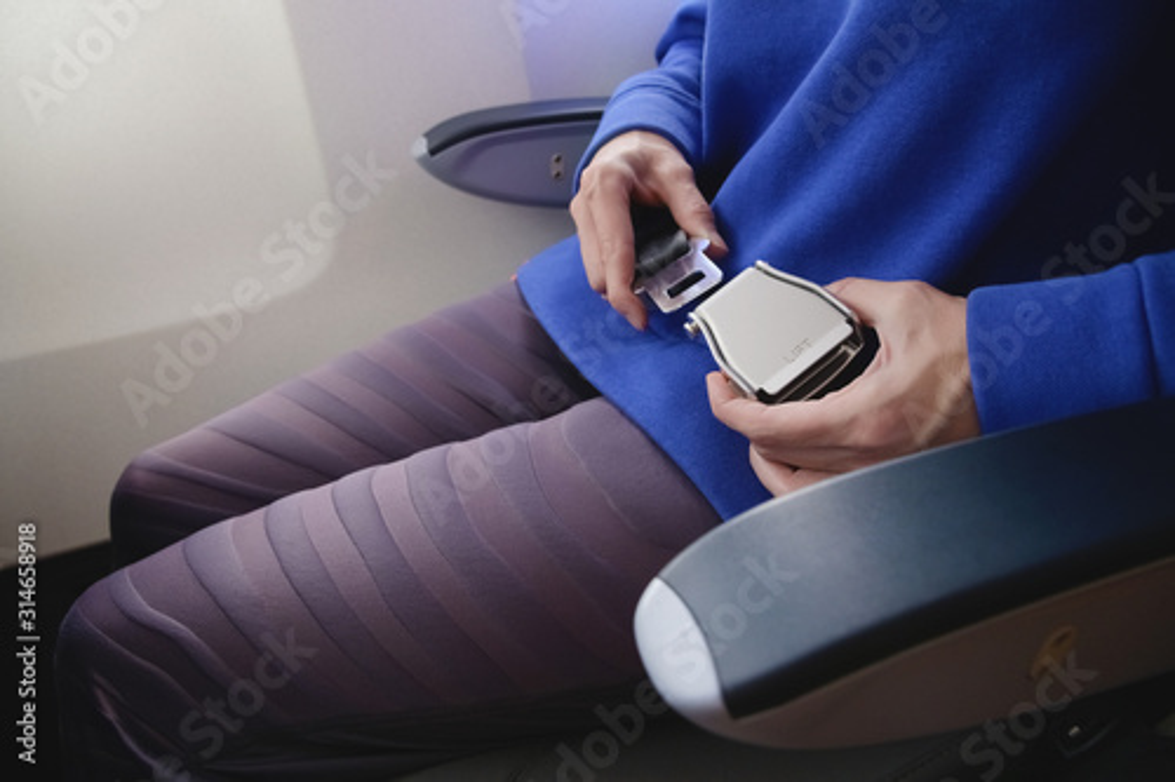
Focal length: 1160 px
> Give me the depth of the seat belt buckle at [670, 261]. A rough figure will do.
The camera is 0.49 metres from the seat belt buckle at [670, 261].
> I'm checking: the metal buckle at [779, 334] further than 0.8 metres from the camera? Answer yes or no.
No
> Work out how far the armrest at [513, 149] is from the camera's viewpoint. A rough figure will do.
0.64 metres.
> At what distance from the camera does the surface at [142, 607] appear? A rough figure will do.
Approximately 0.44 metres.
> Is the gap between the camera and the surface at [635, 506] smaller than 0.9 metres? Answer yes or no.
Yes
